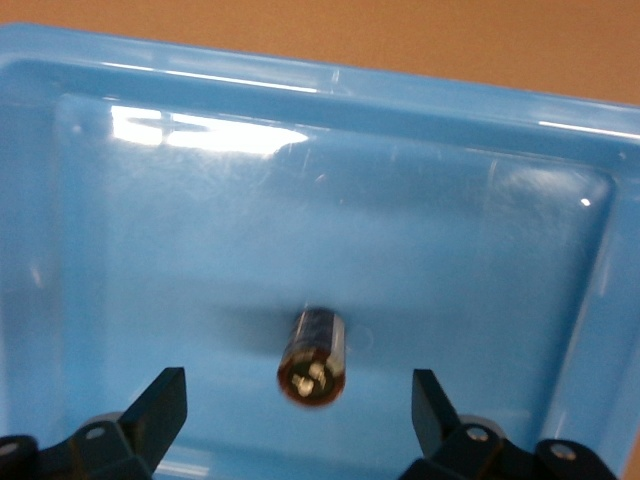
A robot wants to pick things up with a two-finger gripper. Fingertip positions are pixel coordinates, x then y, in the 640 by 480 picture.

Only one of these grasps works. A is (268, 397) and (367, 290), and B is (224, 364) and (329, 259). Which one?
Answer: A

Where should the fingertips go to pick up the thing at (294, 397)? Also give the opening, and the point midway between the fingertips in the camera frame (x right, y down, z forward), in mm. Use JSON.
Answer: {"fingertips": [[263, 340], [366, 354]], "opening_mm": 51, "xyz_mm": [-4, 51, 193]}

